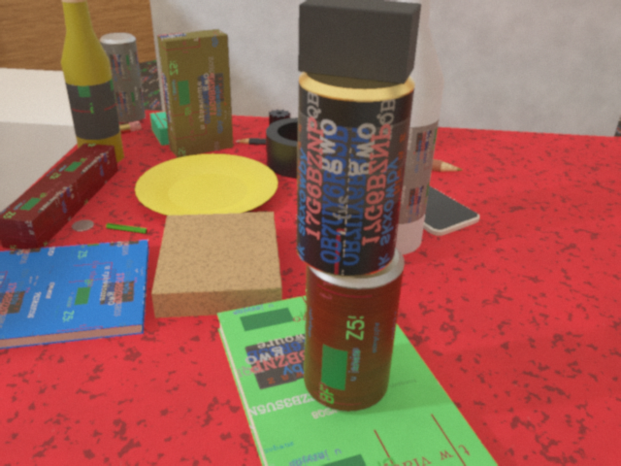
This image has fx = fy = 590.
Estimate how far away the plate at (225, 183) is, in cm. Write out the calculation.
True span ≈ 17.7 cm
Edges: (136, 186), (276, 182)
Apparent span = √((276 − 136)² + (186 − 182)²) = 140 px
Depth = focal length × true span ÷ apparent span = 590 × 17.7 ÷ 140 = 74.6 cm
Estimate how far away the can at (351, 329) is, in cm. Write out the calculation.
True span ≈ 6.3 cm
Edges: (304, 328), (394, 330)
Apparent span = √((394 − 304)² + (330 − 328)²) = 90 px
Depth = focal length × true span ÷ apparent span = 590 × 6.3 ÷ 90 = 41.3 cm
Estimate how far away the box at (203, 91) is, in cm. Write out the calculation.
True span ≈ 9.2 cm
Edges: (164, 96), (230, 89)
Apparent span = √((230 − 164)² + (96 − 89)²) = 66 px
Depth = focal length × true span ÷ apparent span = 590 × 9.2 ÷ 66 = 82.2 cm
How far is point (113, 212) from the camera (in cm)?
71.4
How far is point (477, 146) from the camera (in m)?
0.91
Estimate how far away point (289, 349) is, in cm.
49.1
